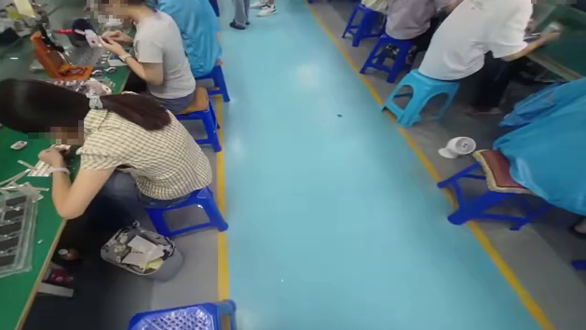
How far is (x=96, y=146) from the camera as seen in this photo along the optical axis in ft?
2.125

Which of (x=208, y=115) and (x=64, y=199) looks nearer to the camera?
(x=64, y=199)

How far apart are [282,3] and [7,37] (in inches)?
144.51

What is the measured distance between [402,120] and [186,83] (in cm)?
155.6

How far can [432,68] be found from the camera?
2077mm

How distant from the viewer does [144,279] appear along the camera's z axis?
131.6 centimetres

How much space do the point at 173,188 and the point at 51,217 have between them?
0.364 meters

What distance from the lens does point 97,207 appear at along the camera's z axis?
1.021 meters

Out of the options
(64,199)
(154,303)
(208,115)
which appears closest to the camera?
(64,199)

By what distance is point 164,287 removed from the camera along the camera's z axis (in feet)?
4.240

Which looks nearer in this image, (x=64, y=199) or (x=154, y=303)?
(x=64, y=199)

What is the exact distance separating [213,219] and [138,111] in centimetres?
85.7

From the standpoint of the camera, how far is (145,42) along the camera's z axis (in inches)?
44.43

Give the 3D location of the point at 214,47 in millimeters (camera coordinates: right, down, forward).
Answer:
(-552, -1061, 1943)

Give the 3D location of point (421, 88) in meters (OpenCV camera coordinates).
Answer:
(0.838, -0.684, 2.150)

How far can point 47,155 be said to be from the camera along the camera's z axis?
812 millimetres

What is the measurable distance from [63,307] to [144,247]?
46.7 cm

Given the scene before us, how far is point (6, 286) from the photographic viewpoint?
837mm

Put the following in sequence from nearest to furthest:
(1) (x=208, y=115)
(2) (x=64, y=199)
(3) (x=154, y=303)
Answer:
(2) (x=64, y=199)
(3) (x=154, y=303)
(1) (x=208, y=115)

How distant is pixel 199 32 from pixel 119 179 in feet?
4.465

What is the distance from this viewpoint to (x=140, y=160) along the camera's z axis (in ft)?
2.439

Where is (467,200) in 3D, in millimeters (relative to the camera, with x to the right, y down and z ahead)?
(931, 261, 1765)
